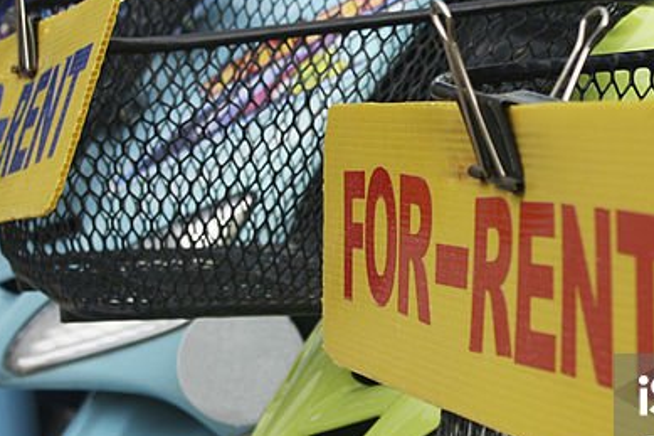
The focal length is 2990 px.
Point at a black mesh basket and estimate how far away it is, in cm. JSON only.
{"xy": [256, 123], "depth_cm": 181.9}
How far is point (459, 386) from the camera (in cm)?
140.6
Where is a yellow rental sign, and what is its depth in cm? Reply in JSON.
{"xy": [518, 261], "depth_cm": 137.2}
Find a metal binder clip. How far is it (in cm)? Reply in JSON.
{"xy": [478, 113], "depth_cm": 137.7}
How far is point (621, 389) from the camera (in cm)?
131.2
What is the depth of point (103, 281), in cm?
175.3
